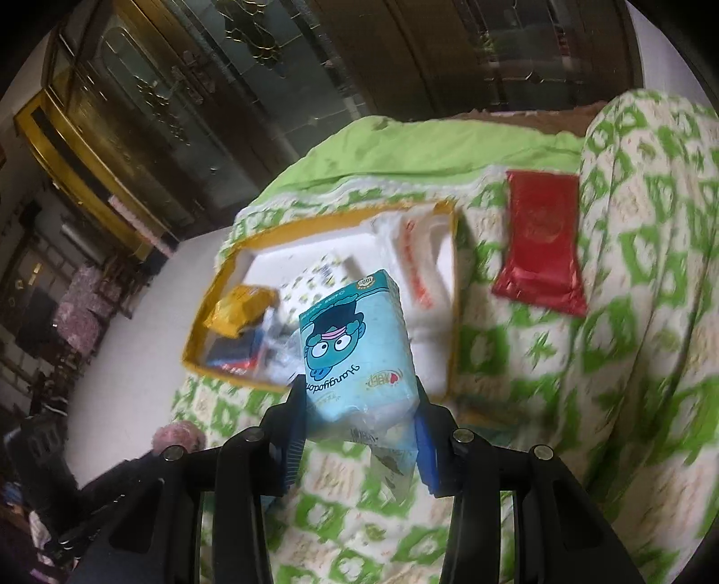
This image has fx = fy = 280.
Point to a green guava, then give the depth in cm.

Not visible

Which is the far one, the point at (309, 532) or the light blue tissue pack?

The point at (309, 532)

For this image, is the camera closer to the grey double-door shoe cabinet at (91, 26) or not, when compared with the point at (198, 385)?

Not visible

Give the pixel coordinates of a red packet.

(542, 241)

